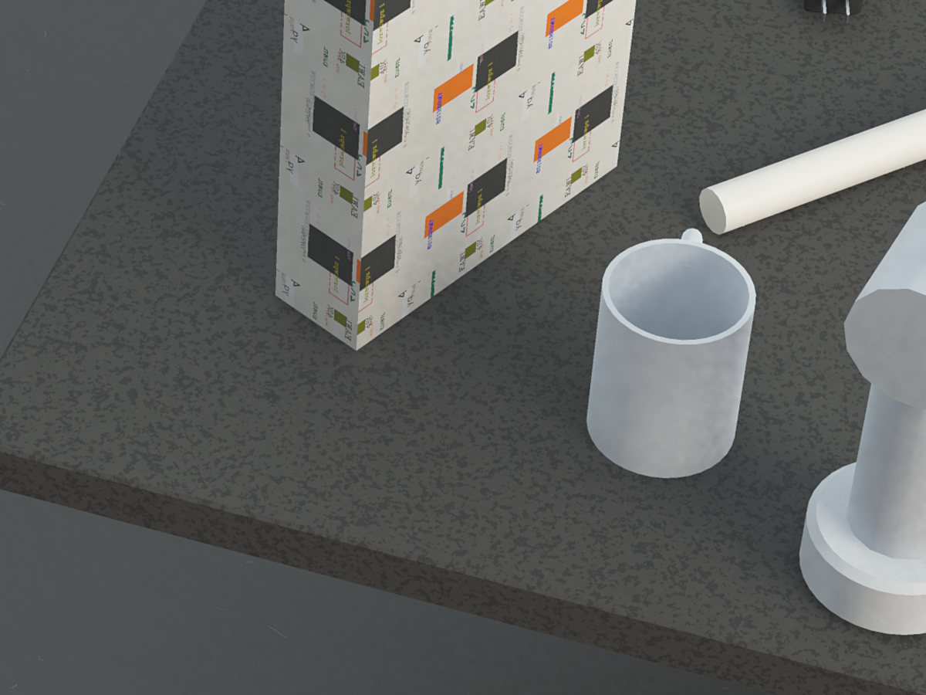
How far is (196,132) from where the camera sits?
1924mm

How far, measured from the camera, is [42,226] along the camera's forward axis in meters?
2.764

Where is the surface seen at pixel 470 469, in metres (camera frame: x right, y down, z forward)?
(0.004, 0.058, 1.760)

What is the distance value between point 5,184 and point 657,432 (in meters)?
1.154

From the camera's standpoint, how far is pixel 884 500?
1.665m

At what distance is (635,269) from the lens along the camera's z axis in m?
1.755

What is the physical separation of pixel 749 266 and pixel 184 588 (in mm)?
749

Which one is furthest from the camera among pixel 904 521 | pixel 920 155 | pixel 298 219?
pixel 920 155

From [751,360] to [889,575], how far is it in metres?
0.184

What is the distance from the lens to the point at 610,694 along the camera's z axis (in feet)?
8.089

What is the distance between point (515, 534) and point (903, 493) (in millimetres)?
190

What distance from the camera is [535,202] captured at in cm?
187.5

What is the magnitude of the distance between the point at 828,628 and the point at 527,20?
32.6cm

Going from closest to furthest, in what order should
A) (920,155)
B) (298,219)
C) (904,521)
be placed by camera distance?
1. (904,521)
2. (298,219)
3. (920,155)

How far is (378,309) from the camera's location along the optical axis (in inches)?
71.18

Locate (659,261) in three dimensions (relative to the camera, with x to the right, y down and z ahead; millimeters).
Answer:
(94, -41, 1759)

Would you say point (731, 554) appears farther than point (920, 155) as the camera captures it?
No

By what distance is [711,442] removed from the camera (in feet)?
5.763

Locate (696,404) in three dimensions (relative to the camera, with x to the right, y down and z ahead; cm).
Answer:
(11.0, 2.7, 173.1)

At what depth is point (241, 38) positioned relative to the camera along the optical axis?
1982 mm

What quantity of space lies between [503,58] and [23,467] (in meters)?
0.302

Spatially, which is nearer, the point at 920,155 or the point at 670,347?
the point at 670,347
